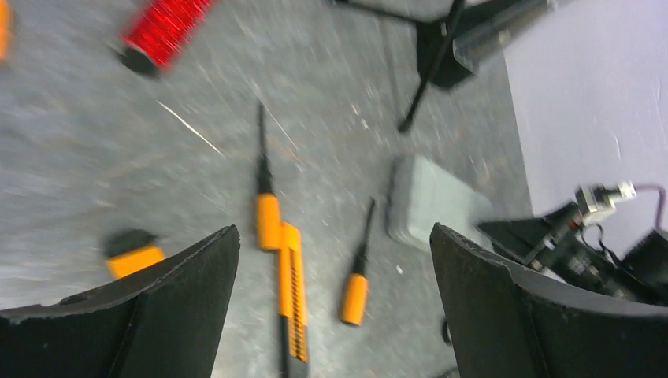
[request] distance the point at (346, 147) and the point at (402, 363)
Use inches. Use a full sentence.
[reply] The distance of the point at (346, 147) from the point at (402, 363) is about 11.3 inches.
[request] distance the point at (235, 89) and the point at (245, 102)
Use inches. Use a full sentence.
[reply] The distance of the point at (235, 89) from the point at (245, 102) is about 0.7 inches.
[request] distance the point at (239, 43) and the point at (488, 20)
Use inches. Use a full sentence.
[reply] The distance of the point at (239, 43) from the point at (488, 20) is about 14.3 inches.
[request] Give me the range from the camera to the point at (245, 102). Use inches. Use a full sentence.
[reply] The point at (245, 102) lies at roughly 14.2 inches from the camera.
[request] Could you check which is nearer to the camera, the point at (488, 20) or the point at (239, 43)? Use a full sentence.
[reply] In the depth comparison of the point at (488, 20) and the point at (239, 43), the closer one is the point at (239, 43).
